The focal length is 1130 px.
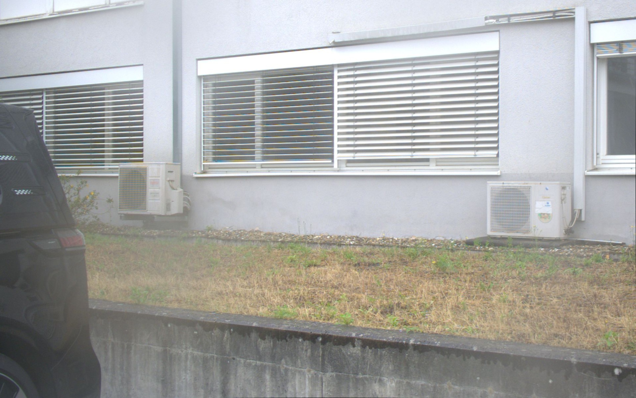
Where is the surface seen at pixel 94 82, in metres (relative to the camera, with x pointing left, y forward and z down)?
(2.99, 15.36, -1.51)

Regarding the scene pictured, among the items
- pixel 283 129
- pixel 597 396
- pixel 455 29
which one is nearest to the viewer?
pixel 597 396

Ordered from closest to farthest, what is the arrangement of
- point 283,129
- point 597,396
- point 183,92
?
point 597,396 → point 283,129 → point 183,92

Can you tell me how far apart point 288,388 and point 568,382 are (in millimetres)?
1612

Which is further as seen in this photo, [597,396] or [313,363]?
[313,363]

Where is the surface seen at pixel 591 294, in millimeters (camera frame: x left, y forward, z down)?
(-1877, 7718, 670)

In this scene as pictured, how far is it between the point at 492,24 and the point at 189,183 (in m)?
4.61

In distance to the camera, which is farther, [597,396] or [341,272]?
[341,272]

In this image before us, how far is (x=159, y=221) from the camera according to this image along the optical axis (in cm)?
1446

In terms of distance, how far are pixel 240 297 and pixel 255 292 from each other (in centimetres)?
31

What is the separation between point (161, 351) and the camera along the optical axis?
653 cm

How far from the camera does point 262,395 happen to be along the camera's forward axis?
6.04 metres

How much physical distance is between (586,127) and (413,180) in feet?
6.79

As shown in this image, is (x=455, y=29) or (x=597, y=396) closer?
(x=597, y=396)

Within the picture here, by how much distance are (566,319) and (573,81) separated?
491cm

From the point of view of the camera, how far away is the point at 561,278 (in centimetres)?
853

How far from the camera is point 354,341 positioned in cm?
572

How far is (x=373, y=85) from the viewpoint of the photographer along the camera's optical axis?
1282 cm

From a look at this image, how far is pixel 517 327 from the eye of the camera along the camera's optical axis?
6109 millimetres

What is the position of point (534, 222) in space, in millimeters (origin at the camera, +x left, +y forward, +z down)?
(-2064, 10728, 253)

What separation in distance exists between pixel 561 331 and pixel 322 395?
1287mm

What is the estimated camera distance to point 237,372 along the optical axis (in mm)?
6161

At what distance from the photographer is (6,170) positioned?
203 inches
